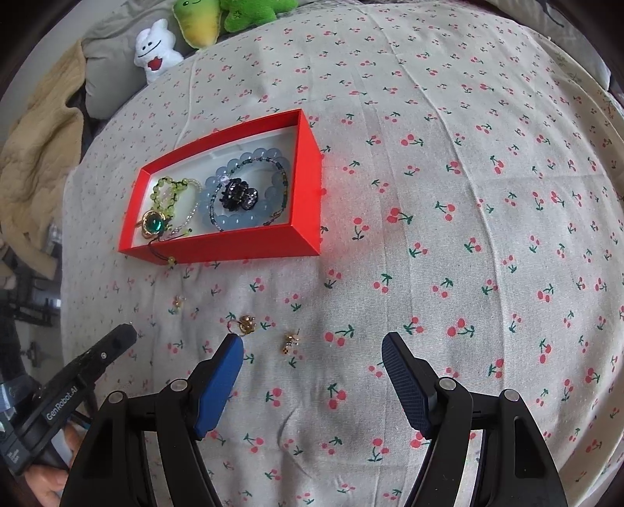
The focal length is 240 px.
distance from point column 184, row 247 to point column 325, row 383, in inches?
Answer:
About 5.4 in.
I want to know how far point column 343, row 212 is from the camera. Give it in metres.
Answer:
About 0.170 m.
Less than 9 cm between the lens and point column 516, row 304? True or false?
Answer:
False.
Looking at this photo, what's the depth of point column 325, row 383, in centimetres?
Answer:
About 14.6 cm.
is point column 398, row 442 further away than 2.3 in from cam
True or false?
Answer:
True.
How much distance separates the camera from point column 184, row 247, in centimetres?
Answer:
About 15.5 cm.
